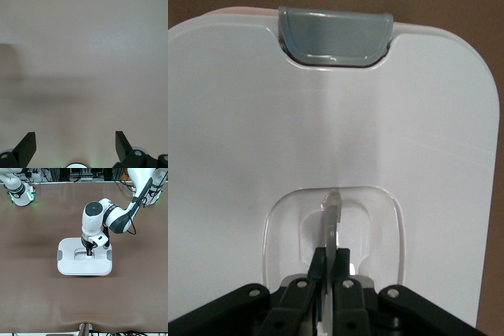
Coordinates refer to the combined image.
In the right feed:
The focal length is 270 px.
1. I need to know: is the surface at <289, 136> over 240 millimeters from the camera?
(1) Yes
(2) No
(2) No
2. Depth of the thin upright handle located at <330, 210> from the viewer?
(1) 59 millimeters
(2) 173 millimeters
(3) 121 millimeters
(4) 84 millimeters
(2) 173 millimeters
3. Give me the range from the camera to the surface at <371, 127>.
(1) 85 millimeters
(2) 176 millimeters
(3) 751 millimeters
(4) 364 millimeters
(2) 176 millimeters
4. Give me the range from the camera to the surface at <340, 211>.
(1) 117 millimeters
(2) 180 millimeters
(2) 180 millimeters
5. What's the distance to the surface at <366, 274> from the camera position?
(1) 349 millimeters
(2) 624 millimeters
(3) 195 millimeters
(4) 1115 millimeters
(3) 195 millimeters
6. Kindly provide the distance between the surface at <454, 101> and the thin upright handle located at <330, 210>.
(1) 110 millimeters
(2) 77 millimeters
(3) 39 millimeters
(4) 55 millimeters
(1) 110 millimeters
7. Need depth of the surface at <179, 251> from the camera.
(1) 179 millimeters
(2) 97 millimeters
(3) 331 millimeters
(1) 179 millimeters
